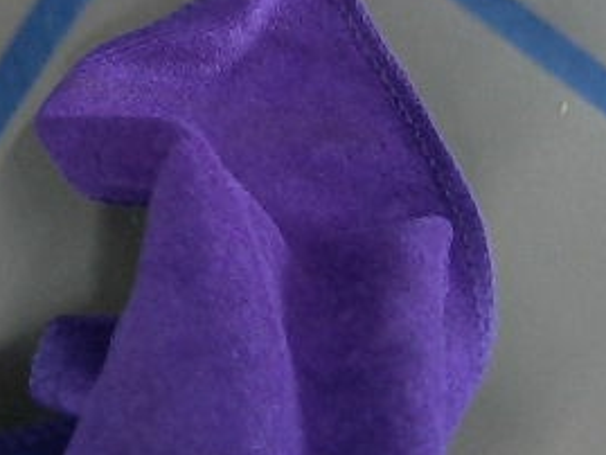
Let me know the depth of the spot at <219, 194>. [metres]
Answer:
0.220 m.
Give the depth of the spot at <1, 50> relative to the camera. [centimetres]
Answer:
23.3 cm.
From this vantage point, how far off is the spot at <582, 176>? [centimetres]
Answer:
28.0 cm.
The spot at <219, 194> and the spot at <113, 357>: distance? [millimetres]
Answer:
40 mm.
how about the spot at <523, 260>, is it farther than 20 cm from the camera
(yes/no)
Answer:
Yes.
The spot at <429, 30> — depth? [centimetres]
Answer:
26.0 cm.
